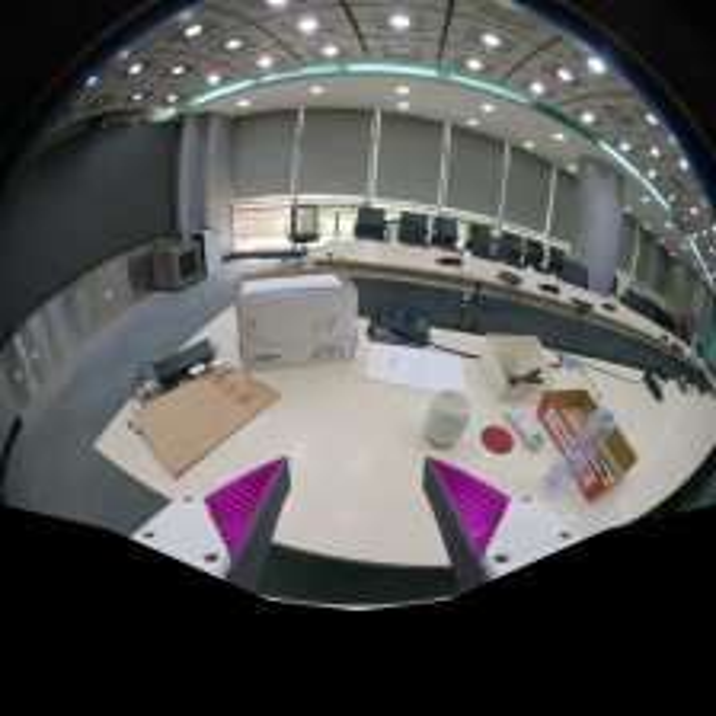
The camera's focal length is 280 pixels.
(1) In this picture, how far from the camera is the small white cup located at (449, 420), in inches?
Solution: approx. 20.7 inches
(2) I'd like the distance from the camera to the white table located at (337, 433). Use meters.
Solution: approx. 0.589 meters
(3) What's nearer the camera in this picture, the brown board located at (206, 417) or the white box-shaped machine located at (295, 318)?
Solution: the brown board
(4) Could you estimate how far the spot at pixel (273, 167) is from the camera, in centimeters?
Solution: approx. 410.7 centimeters
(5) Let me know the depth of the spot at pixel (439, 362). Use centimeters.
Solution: approx. 85.2 centimeters
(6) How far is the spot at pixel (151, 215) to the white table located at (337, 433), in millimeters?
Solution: approx. 4198 millimeters
